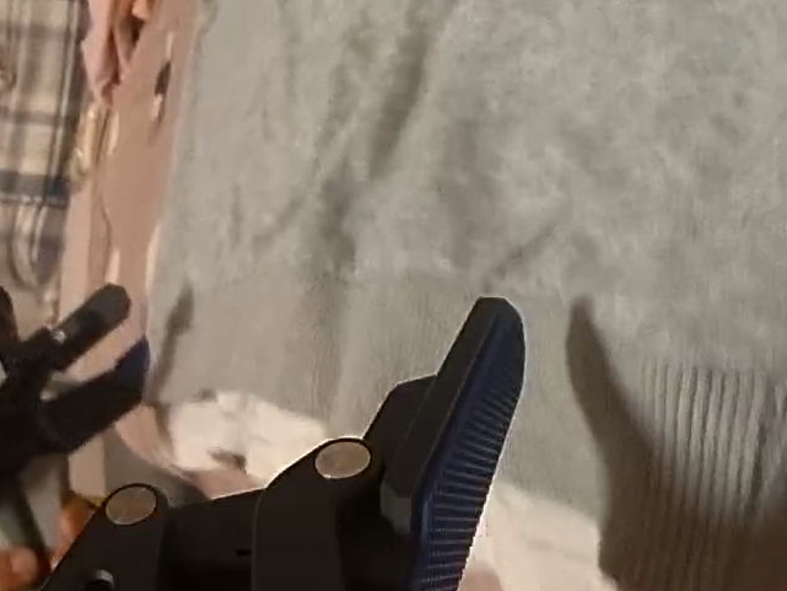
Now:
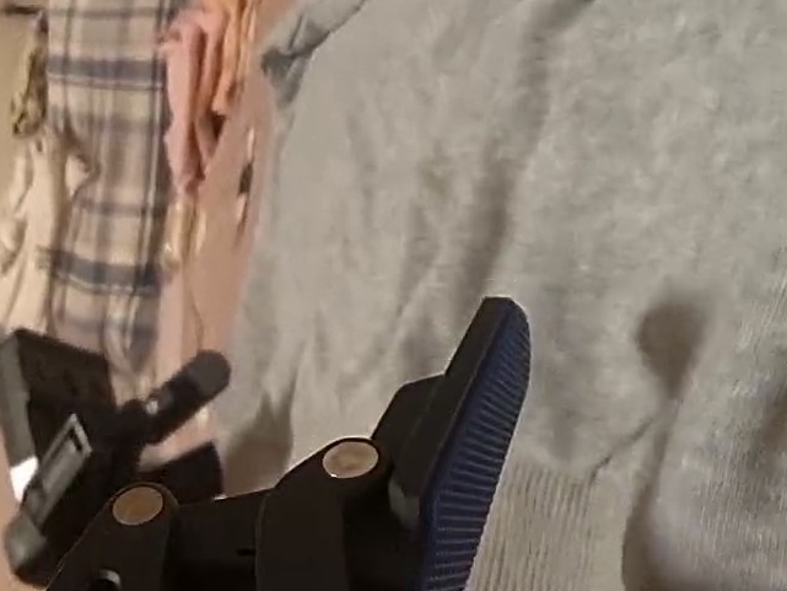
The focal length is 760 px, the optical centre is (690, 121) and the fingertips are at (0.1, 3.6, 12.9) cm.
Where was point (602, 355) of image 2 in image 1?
[505, 185]
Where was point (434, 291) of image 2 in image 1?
[352, 135]
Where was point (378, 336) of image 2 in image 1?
[294, 188]
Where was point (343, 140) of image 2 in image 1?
[271, 16]
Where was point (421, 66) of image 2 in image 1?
out of view
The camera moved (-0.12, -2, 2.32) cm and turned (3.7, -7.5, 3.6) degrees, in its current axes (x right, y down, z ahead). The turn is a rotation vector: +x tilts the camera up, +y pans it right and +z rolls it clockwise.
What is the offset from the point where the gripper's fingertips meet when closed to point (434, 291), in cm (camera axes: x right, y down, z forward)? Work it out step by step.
Match in image 1: (352, 135)
Lens distortion: too large to triangulate
Estimated depth ≈ 18.7 cm
Right of the camera ≈ -6.7 cm
Down from the camera ≈ 4.4 cm
From the fingertips = (right, down, depth) − fingertips = (-6.7, 4.4, 18.7) − (0.1, 3.6, 12.9) = (-6.8, 0.8, 5.8) cm
Would closing now pinch that exact spot? no
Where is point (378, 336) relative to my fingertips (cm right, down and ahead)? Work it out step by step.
Match in image 1: (294, 188)
Lens distortion: too large to triangulate
Estimated depth ≈ 20.9 cm
Right of the camera ≈ -9.4 cm
Down from the camera ≈ 6.5 cm
From the fingertips = (right, down, depth) − fingertips = (-9.4, 6.5, 20.9) − (0.1, 3.6, 12.9) = (-9.5, 2.9, 8.0) cm
Would closing now pinch that exact spot? no
